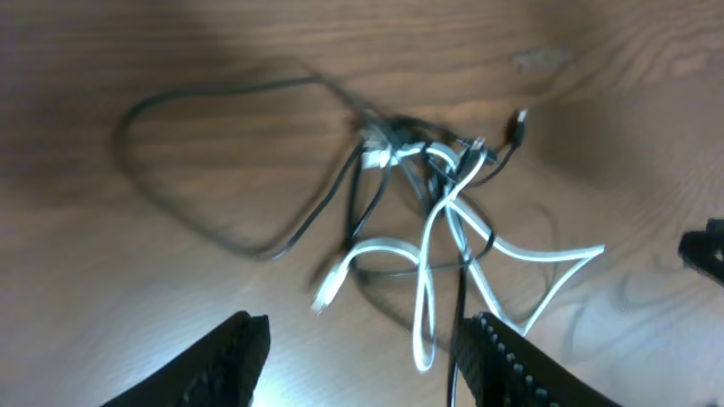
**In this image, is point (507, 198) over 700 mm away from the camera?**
no

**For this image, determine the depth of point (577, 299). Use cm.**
32.8 cm

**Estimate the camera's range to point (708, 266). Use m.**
0.189 m

